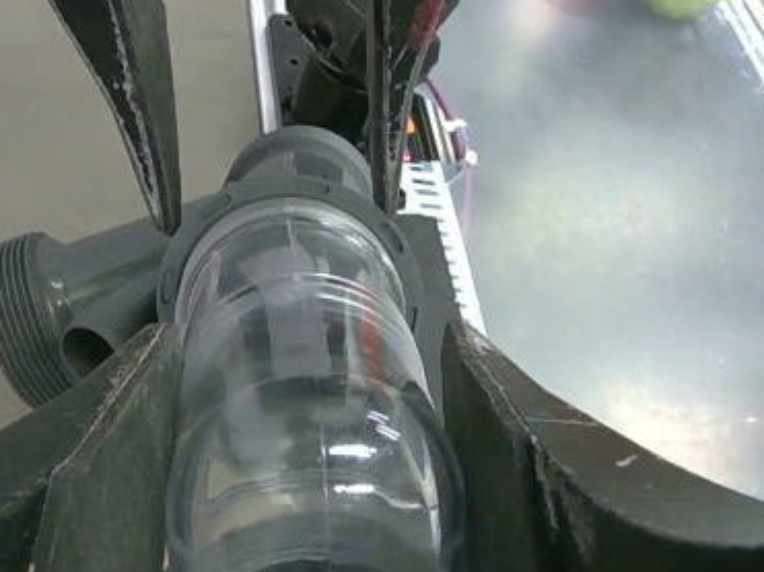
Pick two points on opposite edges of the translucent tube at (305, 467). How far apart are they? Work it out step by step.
Real span ≈ 4.5 cm
Endpoints: (174, 467), (456, 467)
Apparent span = 456 − 174 = 282 px
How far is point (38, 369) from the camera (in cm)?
23.8
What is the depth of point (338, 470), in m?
0.118
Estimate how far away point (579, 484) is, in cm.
7.8
